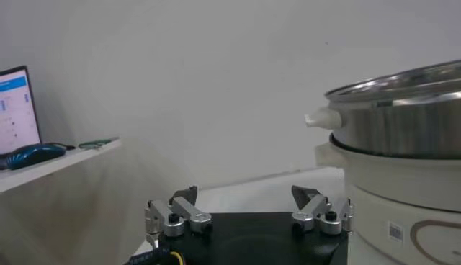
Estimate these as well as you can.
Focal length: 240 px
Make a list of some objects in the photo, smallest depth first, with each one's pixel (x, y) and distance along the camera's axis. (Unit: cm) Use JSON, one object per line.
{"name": "stainless steel steamer pot", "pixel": [416, 113], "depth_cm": 22.8}
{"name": "white electric cooker", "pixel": [395, 140], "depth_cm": 24.9}
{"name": "blue computer mouse", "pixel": [26, 155], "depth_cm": 46.6}
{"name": "small green object", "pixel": [94, 144], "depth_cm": 54.7}

